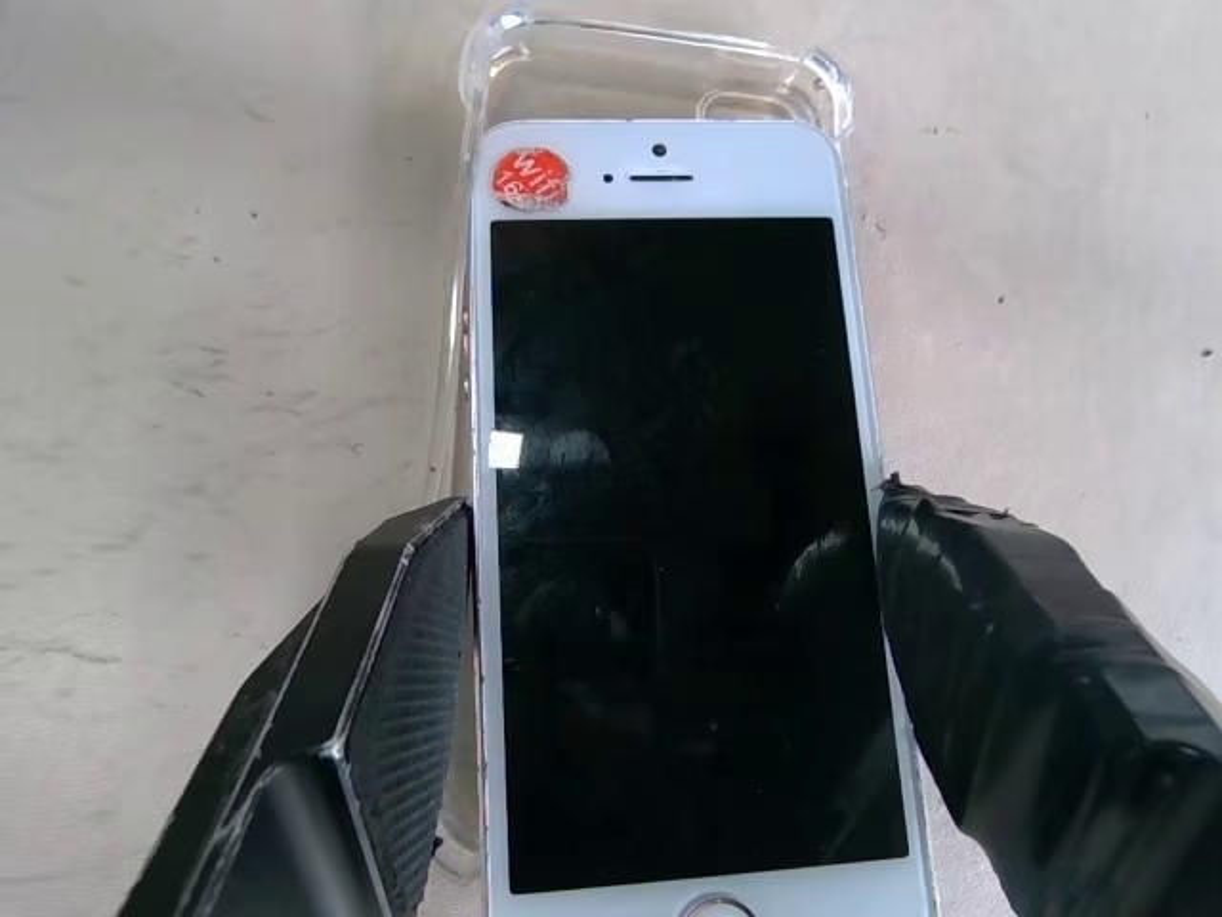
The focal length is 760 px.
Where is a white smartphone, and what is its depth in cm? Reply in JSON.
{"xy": [697, 746], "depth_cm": 9.4}
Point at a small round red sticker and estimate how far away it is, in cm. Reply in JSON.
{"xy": [527, 176], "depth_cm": 11.3}
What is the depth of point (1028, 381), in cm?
12.1
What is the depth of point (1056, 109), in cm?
13.0
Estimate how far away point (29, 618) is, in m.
0.098
